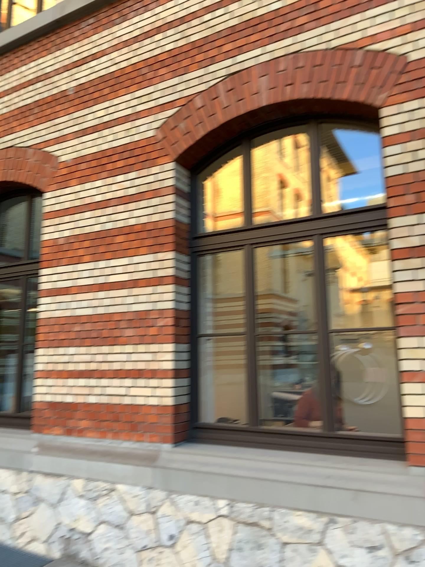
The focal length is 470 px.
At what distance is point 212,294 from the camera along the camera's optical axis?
4.48 m

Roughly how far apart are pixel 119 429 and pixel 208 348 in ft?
3.48

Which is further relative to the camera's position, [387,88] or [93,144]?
[93,144]

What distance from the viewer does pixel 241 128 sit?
13.0 feet

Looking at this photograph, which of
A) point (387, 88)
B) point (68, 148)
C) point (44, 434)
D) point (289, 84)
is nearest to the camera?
point (387, 88)

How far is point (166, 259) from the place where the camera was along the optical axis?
3.96 metres

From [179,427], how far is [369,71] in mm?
3003

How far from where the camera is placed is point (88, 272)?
4.35 m

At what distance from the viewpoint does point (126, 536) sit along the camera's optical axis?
3.62 meters

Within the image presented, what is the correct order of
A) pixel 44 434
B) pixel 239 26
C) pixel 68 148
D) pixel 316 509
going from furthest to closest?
pixel 68 148
pixel 44 434
pixel 239 26
pixel 316 509

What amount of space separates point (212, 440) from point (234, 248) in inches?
62.1

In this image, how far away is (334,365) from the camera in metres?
4.13

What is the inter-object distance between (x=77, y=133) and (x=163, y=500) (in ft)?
11.4

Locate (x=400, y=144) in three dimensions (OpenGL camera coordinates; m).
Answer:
(1.28, 0.90, -3.17)

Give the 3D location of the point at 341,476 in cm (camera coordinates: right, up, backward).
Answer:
(81, -125, -295)

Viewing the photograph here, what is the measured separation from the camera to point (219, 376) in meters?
4.31

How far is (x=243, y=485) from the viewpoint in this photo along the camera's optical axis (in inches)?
127

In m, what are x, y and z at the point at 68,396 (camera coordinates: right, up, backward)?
(-1.30, -1.08, -4.26)

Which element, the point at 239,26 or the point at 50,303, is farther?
the point at 50,303

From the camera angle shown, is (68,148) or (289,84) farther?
(68,148)

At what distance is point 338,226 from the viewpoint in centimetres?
354

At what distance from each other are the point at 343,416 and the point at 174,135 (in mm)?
2784

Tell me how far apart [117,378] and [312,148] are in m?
2.50
